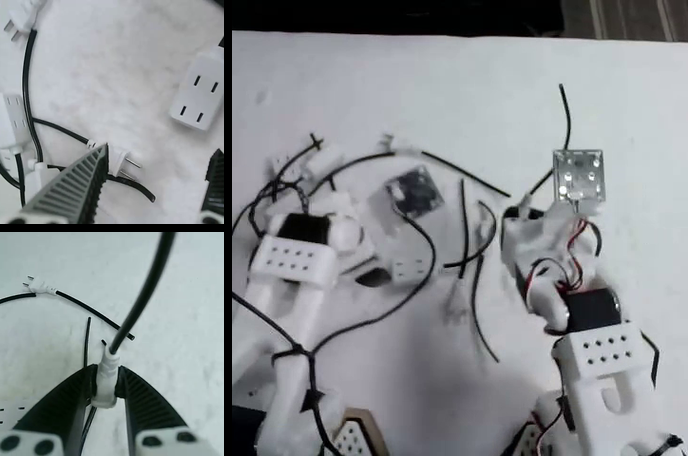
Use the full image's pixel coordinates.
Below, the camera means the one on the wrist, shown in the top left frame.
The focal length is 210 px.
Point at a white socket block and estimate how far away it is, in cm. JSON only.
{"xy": [202, 91], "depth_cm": 14.9}
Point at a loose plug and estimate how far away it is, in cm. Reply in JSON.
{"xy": [116, 161], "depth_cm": 18.4}
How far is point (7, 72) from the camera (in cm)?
22.3
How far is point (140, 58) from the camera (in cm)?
17.2
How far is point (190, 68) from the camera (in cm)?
15.1
